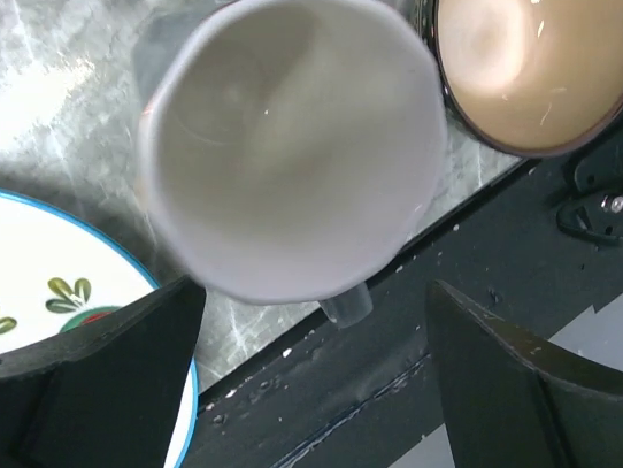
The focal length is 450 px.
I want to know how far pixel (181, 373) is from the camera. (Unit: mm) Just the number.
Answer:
130
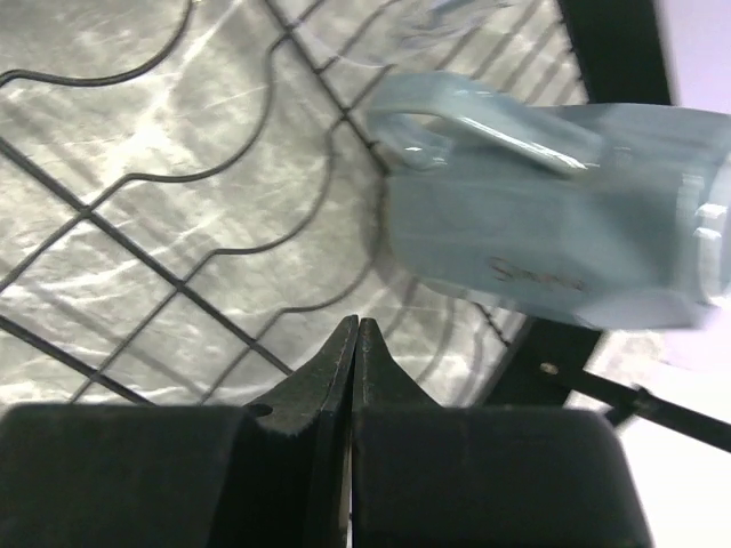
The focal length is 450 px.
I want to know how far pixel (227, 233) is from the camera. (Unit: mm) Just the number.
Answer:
178
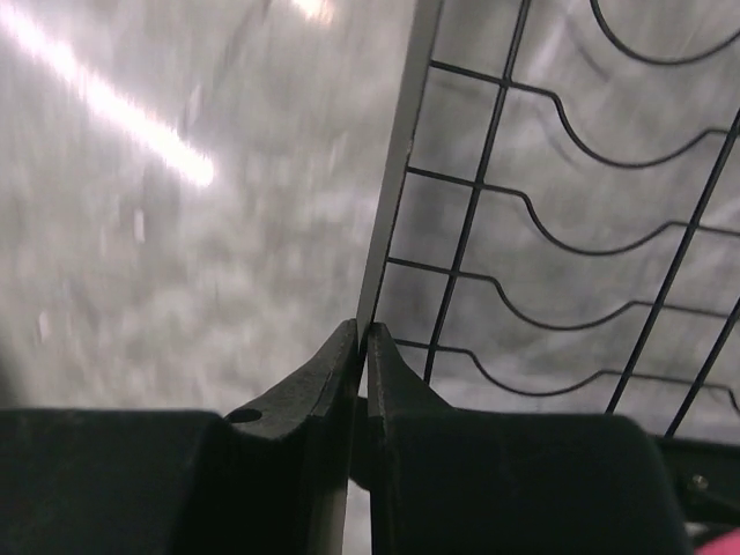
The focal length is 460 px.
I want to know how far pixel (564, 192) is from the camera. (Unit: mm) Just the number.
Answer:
193
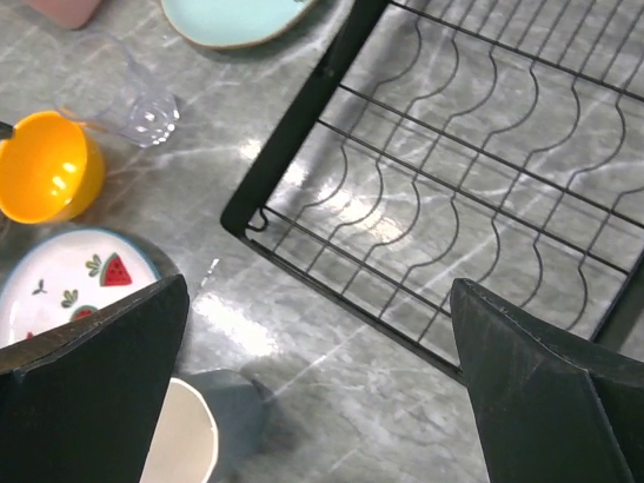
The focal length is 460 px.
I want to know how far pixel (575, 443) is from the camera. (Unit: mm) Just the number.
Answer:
73
